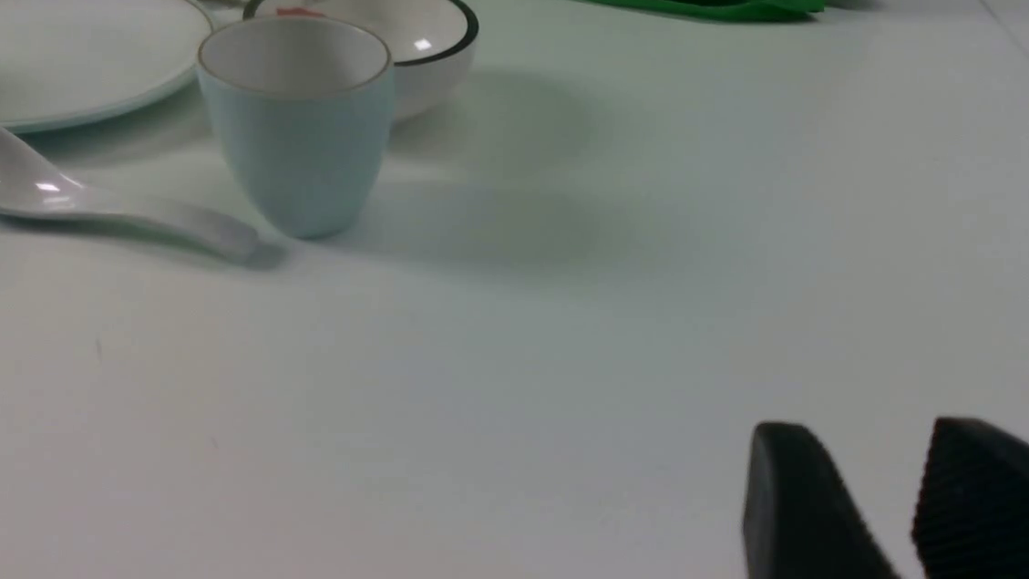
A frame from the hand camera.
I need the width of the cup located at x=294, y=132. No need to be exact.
~7 cm
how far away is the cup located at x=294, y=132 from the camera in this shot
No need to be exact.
~31 cm
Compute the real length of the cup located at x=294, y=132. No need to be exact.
~10 cm
